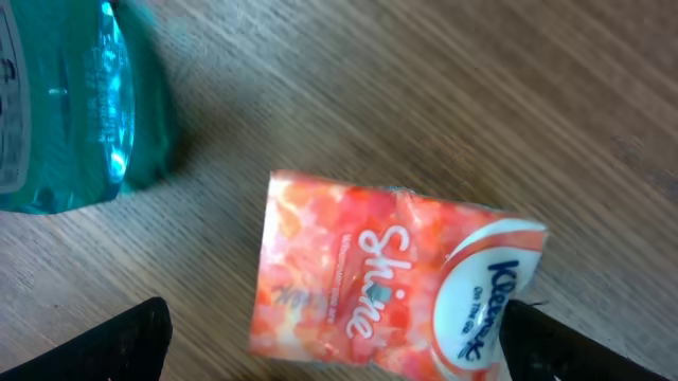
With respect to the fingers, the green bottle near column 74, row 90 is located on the left.
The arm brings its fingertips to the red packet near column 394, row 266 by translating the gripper 1.5 centimeters to the right, 1.6 centimeters up and 0.1 centimeters forward.
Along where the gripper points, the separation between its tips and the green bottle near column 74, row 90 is 3.3 centimeters.
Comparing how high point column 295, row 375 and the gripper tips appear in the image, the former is lower.
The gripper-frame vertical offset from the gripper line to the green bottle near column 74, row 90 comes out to 5.6 centimeters up.
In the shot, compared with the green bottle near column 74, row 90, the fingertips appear lower.
